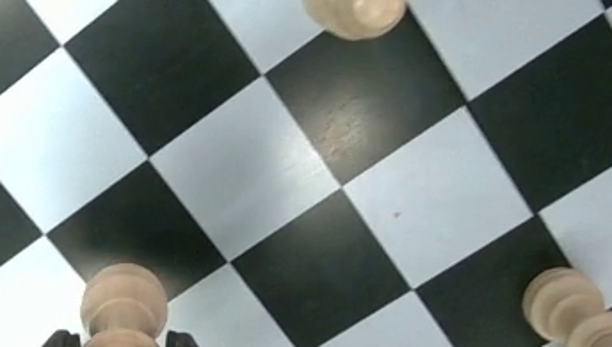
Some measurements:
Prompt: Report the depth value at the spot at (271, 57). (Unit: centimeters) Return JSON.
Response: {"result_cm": 17.1}

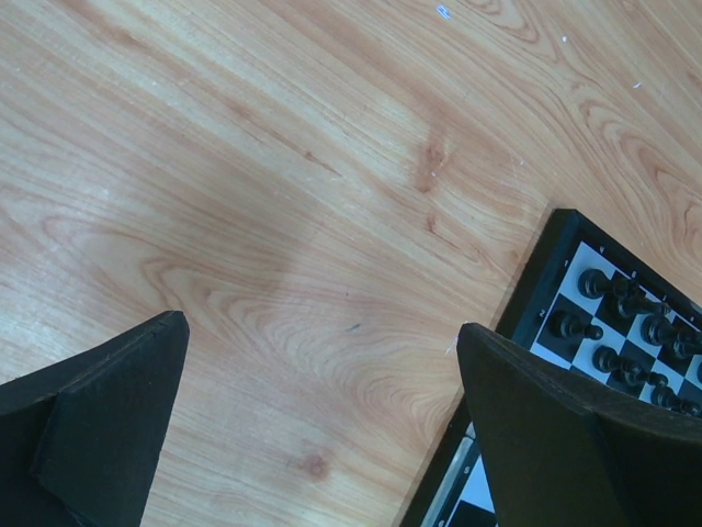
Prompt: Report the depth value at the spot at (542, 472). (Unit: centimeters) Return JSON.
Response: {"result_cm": 9.2}

